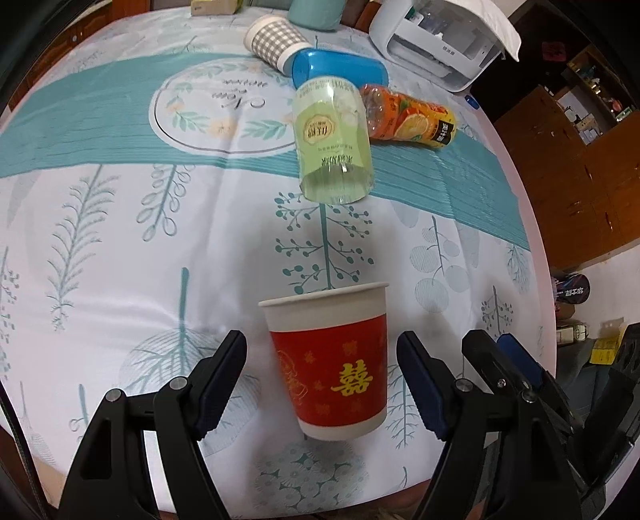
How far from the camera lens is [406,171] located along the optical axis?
248mm

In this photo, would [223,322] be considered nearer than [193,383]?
No

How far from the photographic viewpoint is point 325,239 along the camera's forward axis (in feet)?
0.620

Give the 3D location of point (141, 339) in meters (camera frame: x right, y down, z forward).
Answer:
(-0.114, 0.044, 0.125)

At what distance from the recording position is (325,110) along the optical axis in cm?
15.4

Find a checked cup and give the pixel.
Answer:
(272,42)

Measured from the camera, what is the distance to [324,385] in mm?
103

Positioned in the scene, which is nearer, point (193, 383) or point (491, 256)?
point (193, 383)

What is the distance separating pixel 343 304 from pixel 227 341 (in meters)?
0.055

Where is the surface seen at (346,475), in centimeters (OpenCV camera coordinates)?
(2.1, 15.6, 13.9)

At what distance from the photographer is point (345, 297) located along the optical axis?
0.101 meters

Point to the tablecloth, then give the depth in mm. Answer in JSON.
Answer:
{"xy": [120, 280], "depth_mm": 129}

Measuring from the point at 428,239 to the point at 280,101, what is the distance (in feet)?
0.702

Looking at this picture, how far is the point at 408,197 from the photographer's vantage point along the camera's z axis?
0.234 metres

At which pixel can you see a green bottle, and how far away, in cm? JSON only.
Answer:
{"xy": [332, 144], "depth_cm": 15.0}

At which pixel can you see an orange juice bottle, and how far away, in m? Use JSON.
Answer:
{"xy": [408, 118], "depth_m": 0.204}

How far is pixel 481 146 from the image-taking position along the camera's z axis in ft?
1.212

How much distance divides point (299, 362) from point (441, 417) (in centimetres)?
6.5

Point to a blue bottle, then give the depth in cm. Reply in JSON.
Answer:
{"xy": [340, 72], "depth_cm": 20.2}

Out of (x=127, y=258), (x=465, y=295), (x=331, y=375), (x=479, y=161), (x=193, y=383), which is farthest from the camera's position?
(x=479, y=161)

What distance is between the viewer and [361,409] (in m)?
0.104

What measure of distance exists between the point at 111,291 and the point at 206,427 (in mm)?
126
